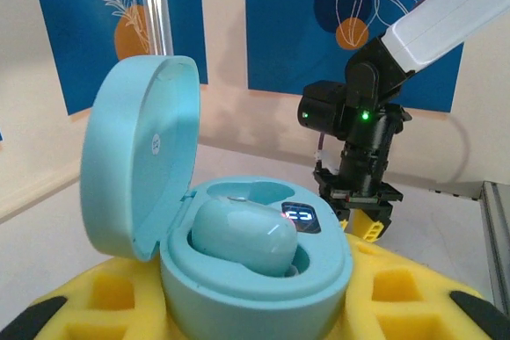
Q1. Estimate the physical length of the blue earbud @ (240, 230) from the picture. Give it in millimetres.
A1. 21 millimetres

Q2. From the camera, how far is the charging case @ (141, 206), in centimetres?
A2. 7.5 centimetres

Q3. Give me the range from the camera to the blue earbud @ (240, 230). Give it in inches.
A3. 2.5 inches

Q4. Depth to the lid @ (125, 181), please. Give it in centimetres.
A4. 5.5 centimetres

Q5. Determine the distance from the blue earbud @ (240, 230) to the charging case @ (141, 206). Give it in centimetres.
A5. 2.4 centimetres

